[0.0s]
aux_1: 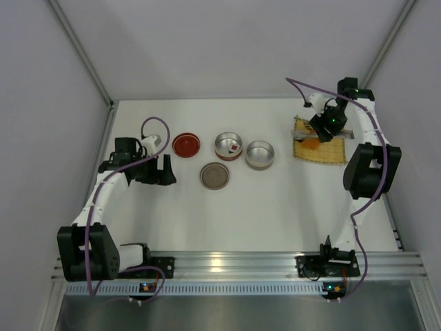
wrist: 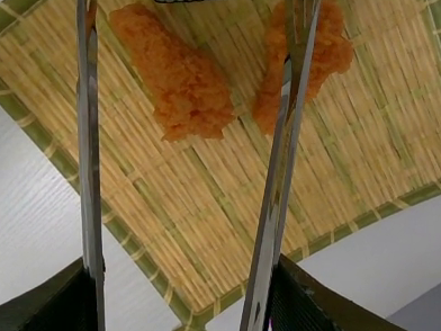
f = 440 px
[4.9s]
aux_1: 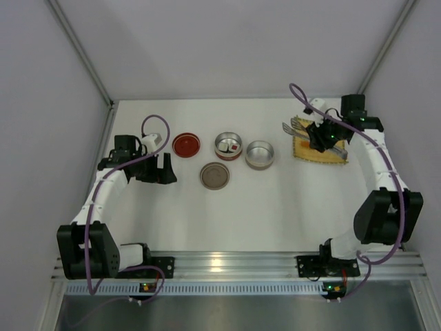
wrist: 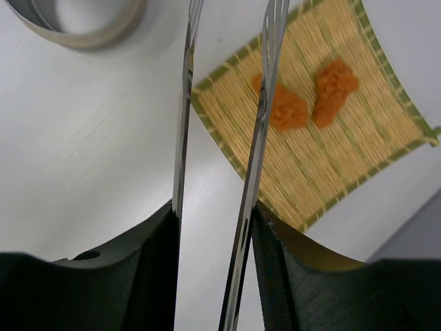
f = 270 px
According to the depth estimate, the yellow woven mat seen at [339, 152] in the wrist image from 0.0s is 25.7 cm from the camera.
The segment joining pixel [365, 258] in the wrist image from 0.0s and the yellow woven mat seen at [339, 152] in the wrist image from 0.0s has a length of 8.5 cm.
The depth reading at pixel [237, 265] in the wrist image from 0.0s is 27.3 cm.
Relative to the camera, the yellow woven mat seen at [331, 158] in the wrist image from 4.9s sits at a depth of 31.9 cm.
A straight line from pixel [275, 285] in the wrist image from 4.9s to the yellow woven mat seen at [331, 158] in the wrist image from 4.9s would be 26.0 cm long.
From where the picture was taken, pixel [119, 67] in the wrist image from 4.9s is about 27.6 cm away.
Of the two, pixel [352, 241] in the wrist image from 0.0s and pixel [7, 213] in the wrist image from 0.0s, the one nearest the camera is pixel [7, 213] in the wrist image from 0.0s.
